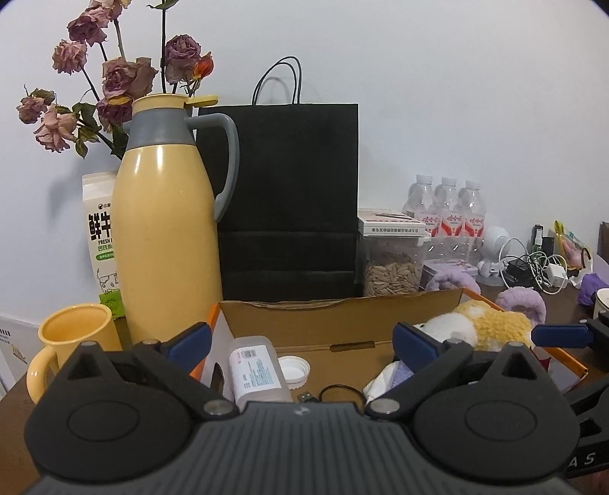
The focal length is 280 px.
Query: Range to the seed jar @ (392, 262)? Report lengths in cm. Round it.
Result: Roughly 45 centimetres.
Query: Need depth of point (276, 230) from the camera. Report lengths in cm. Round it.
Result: Roughly 44 centimetres.
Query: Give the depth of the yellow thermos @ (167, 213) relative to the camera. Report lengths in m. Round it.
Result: Roughly 0.28 metres.
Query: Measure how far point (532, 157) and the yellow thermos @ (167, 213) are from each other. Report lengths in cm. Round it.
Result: Roughly 84 centimetres.
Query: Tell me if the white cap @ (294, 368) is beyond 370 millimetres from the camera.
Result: Nope.
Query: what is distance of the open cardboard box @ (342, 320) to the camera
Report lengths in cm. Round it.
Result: Roughly 34 centimetres.
